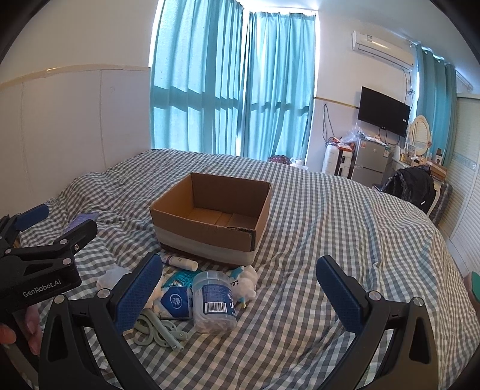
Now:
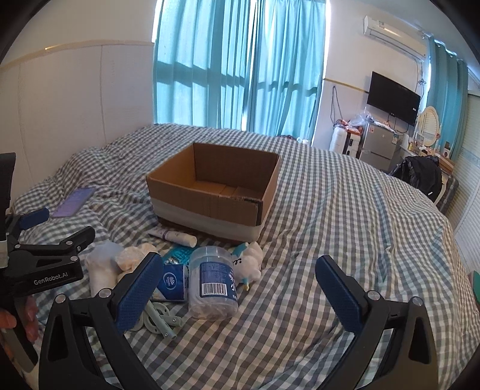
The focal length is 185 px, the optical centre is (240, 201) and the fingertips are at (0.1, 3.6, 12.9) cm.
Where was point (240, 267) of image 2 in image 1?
[237, 288]
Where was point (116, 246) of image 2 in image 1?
[123, 270]
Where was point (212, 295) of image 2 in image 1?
[214, 312]
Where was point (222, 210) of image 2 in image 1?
[219, 238]
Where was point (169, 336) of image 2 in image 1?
[177, 348]
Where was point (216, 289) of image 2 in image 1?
[217, 307]
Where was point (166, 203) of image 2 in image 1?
[168, 231]
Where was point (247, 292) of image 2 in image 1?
[244, 309]
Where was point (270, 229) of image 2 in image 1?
[263, 252]
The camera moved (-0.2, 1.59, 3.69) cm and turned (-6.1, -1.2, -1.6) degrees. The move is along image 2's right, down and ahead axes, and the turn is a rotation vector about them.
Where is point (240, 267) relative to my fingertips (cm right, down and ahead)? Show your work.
In image 1: (237, 288)
Lens distortion: small
With the camera's turn undone = (237, 288) rotated by (6.1, 1.2, 1.6) degrees = (239, 265)
Shift in y = 265 - 267 = -2 px, too small to triangulate
Depth by eye ~ 25.0 cm
Right of the camera ~ 0.1 cm
Down from the camera ~ 9.3 cm
From the fingertips = (right, down, depth) - fingertips = (0.1, 9.3, 25.0) - (0.1, 3.6, 12.9) = (0.0, 5.7, 12.1) cm
Between the fingers? no
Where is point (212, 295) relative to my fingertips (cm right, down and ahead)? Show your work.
In image 1: (214, 312)
Lens distortion: too large to triangulate
Depth by eye ~ 18.1 cm
Right of the camera ~ -3.0 cm
Down from the camera ~ 10.2 cm
From the fingertips = (right, down, depth) - fingertips = (-3.0, 10.2, 18.1) - (0.1, 3.6, 12.9) = (-3.1, 6.6, 5.2) cm
Between the fingers? no
